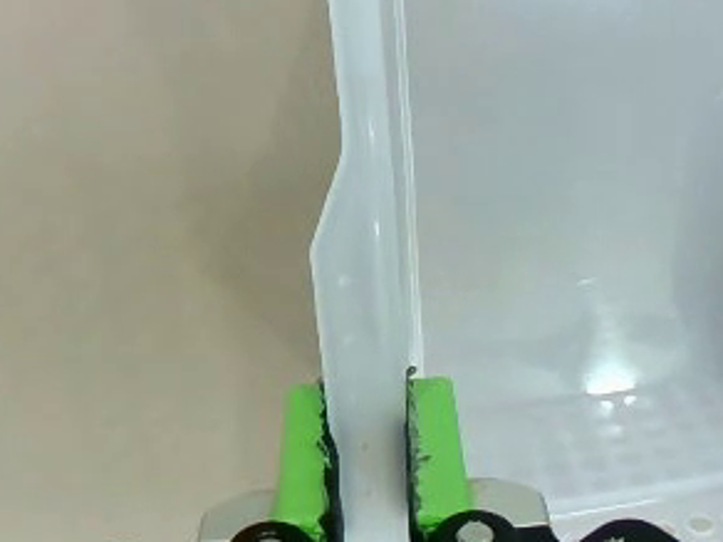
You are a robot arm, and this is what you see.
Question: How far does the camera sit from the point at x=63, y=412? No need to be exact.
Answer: 0.27 m

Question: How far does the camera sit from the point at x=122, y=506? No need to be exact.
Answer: 0.29 m

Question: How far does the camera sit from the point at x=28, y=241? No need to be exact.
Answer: 0.24 m

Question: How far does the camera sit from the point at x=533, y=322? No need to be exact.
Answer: 0.23 m

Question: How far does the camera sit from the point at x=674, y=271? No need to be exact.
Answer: 0.22 m

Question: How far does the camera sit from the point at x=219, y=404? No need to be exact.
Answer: 0.27 m

